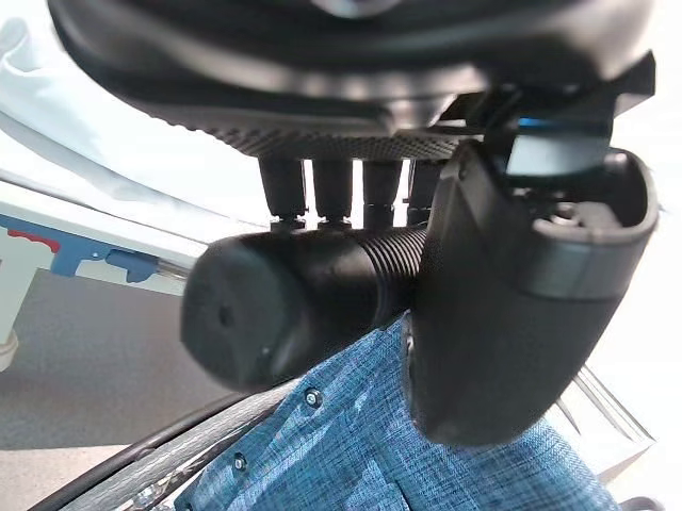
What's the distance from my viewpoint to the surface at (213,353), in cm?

6.6 cm

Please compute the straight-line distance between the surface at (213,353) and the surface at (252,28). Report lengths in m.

0.056 m

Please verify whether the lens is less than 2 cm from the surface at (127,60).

nope

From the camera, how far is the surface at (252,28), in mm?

38 mm

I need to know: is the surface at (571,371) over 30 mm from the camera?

yep

